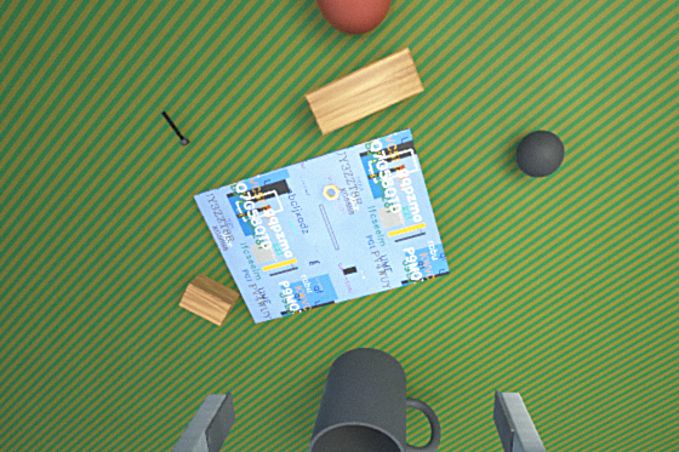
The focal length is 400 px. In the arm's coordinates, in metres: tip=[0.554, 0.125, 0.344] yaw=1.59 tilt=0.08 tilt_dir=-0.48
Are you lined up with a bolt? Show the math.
Bolt: pixel (176, 130)
Spot straight below the gripper: (389, 205)
Offset right in the image ~ -0.194 m
Offset up in the image ~ 0.069 m
Image right, in the arm's axes = (cos(yaw), sin(yaw)) = (cos(1.59), sin(1.59)) = (-0.019, 1.000)
Image up, in the arm's axes = (-sin(yaw), cos(yaw)) = (-1.000, -0.019)
Move = offset right * image right + offset up * image up = -0.194 * (-0.019, 1.000) + 0.069 * (-1.000, -0.019) = (-0.065, -0.195) m
Goal = tip + move = (0.554, 0.125) + (-0.065, -0.195) = (0.489, -0.070) m
Length of the move = sqrt((-0.065)**2 + (-0.195)**2) = 0.206 m
Lined up (within 0.02 m)? 0.206 >= 0.02, so no
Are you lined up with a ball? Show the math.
Ball: pixel (540, 154)
Spot straight below the gripper: (389, 205)
Offset right in the image ~ 0.124 m
Offset up in the image ~ 0.052 m
Image right, in the arm's axes = (cos(yaw), sin(yaw)) = (cos(1.59), sin(1.59)) = (-0.019, 1.000)
Image up, in the arm's axes = (-sin(yaw), cos(yaw)) = (-1.000, -0.019)
Move = offset right * image right + offset up * image up = 0.124 * (-0.019, 1.000) + 0.052 * (-1.000, -0.019) = (-0.054, 0.123) m
Goal = tip + move = (0.554, 0.125) + (-0.054, 0.123) = (0.500, 0.248) m
Length of the move = sqrt((-0.054)**2 + 0.123**2) = 0.134 m
Lined up (within 0.02 m)? 0.134 >= 0.02, so no
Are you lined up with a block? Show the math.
Block: pixel (365, 91)
Spot straight below the gripper: (389, 205)
Offset right in the image ~ -0.017 m
Offset up in the image ~ 0.100 m
Image right, in the arm's axes = (cos(yaw), sin(yaw)) = (cos(1.59), sin(1.59)) = (-0.019, 1.000)
Image up, in the arm's axes = (-sin(yaw), cos(yaw)) = (-1.000, -0.019)
Move = offset right * image right + offset up * image up = -0.017 * (-0.019, 1.000) + 0.100 * (-1.000, -0.019) = (-0.100, -0.019) m
Goal = tip + move = (0.554, 0.125) + (-0.100, -0.019) = (0.454, 0.106) m
Length of the move = sqrt((-0.100)**2 + (-0.019)**2) = 0.102 m
Lined up (within 0.02 m)? 0.102 >= 0.02, so no
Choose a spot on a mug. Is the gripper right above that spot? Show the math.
Mug: pixel (372, 402)
Spot straight below the gripper: (389, 205)
Offset right in the image ~ -0.014 m
Offset up in the image ~ -0.171 m
Image right, in the arm's axes = (cos(yaw), sin(yaw)) = (cos(1.59), sin(1.59)) = (-0.019, 1.000)
Image up, in the arm's axes = (-sin(yaw), cos(yaw)) = (-1.000, -0.019)
Move = offset right * image right + offset up * image up = -0.014 * (-0.019, 1.000) + (-0.171) * (-1.000, -0.019) = (0.171, -0.011) m
Goal = tip + move = (0.554, 0.125) + (0.171, -0.011) = (0.725, 0.114) m
Length of the move = sqrt(0.171**2 + (-0.011)**2) = 0.171 m
Lined up (within 0.02 m)? 0.171 >= 0.02, so no
